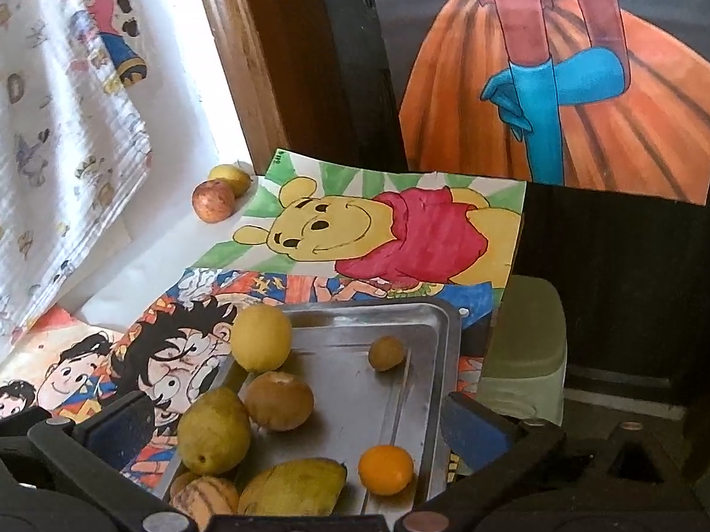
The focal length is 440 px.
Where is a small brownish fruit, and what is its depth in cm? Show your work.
Location: (387, 352)
Edges: (369, 364), (402, 343)
Size in pixels = sqrt((402 - 369)^2 + (364 - 343)^2) = 39 px
Real size ≈ 3.0 cm
Distance = focal length * real size / size in pixels = 440 * 3.0 / 39 = 33.8 cm
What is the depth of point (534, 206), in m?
0.712
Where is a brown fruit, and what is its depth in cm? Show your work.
Location: (278, 400)
Edges: (250, 416), (309, 386)
Size in pixels = sqrt((309 - 250)^2 + (416 - 386)^2) = 66 px
Real size ≈ 4.8 cm
Distance = focal length * real size / size in pixels = 440 * 4.8 / 66 = 32.0 cm
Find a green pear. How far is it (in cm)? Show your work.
Location: (213, 430)
Edges: (189, 408), (242, 461)
Size in pixels = sqrt((242 - 189)^2 + (461 - 408)^2) = 75 px
Real size ≈ 5.2 cm
Distance = focal length * real size / size in pixels = 440 * 5.2 / 75 = 30.5 cm
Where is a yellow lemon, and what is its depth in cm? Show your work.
Location: (261, 338)
Edges: (231, 339), (292, 339)
Size in pixels = 292 - 231 = 61 px
Real size ≈ 5.1 cm
Distance = focal length * real size / size in pixels = 440 * 5.1 / 61 = 36.8 cm
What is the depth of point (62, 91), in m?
0.444
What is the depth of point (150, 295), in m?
0.532
